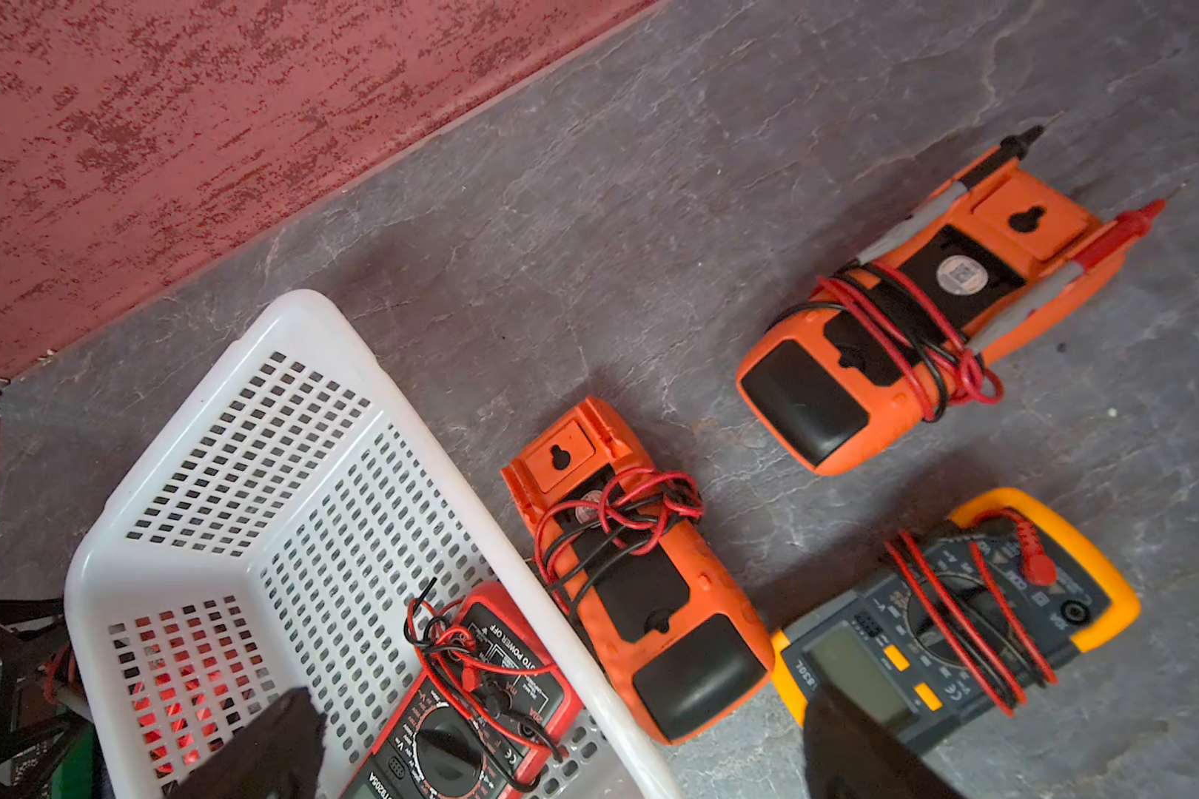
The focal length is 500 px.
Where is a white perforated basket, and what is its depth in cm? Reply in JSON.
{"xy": [292, 507], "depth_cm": 39.5}
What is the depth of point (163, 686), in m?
0.321
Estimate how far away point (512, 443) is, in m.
0.352
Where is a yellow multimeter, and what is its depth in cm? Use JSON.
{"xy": [988, 602], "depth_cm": 21.3}
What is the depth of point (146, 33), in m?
0.335
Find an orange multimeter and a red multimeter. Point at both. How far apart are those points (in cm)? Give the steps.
Orange multimeter: pixel (662, 615), depth ≈ 24.7 cm
Red multimeter: pixel (431, 797), depth ≈ 28.2 cm
Difference in the image plane ≈ 16.4 cm
Depth difference = 28.2 - 24.7 = 3.5 cm
Total distance = √(difference in the image plane² + depth difference²) = √(16.4² + 3.5²) = 16.8 cm
